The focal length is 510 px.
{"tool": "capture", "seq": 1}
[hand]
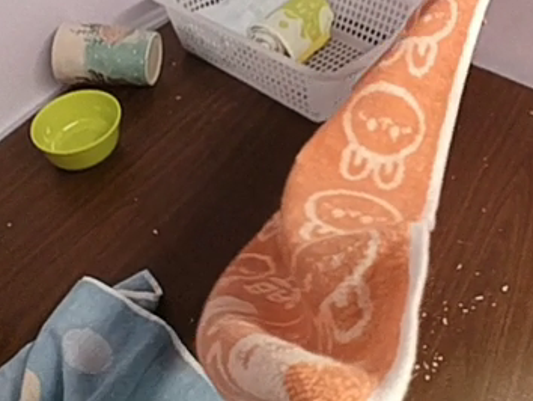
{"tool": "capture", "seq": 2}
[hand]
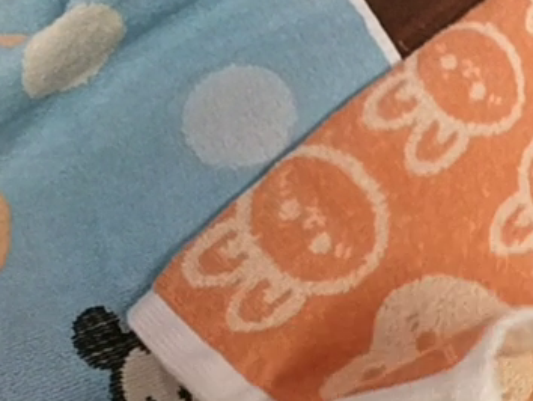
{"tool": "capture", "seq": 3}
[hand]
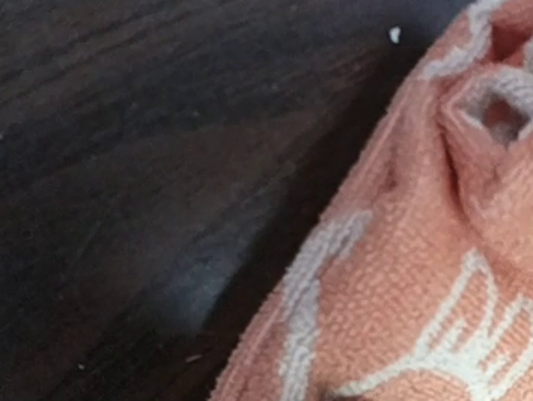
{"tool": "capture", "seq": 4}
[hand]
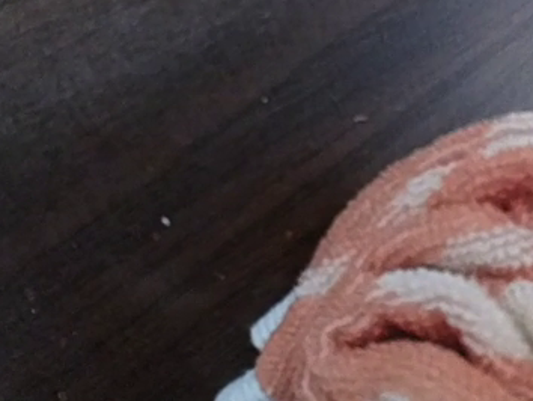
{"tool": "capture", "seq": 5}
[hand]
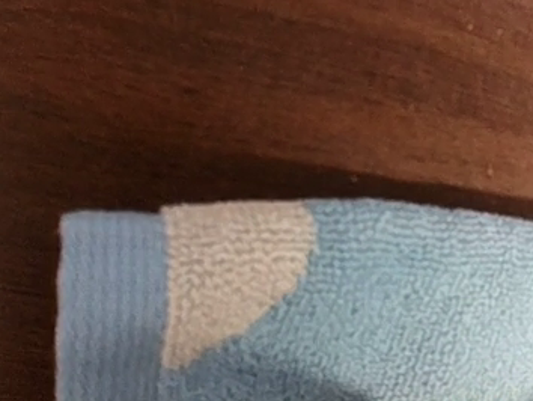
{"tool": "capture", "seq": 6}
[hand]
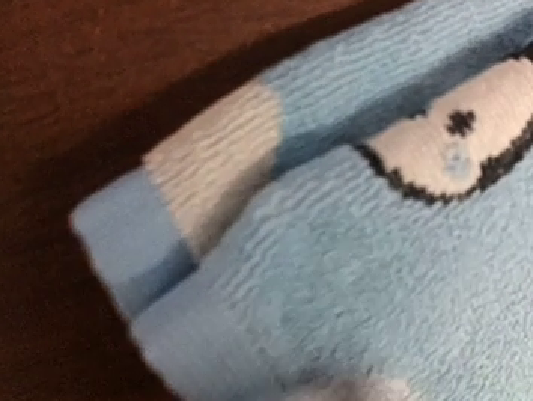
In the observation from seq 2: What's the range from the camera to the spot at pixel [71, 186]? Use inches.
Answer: 7.4in
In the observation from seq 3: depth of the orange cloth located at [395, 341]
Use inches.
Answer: 3.4in
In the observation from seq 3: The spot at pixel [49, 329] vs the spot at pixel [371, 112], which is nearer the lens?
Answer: The spot at pixel [49, 329]
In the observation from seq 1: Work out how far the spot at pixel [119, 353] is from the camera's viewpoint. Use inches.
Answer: 16.0in
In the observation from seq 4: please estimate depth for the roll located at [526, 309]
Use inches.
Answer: 2.2in
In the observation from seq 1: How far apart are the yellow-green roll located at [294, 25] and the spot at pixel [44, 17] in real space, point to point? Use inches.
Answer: 14.2in
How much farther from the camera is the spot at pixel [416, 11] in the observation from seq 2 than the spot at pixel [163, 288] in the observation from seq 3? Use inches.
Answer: 4.6in
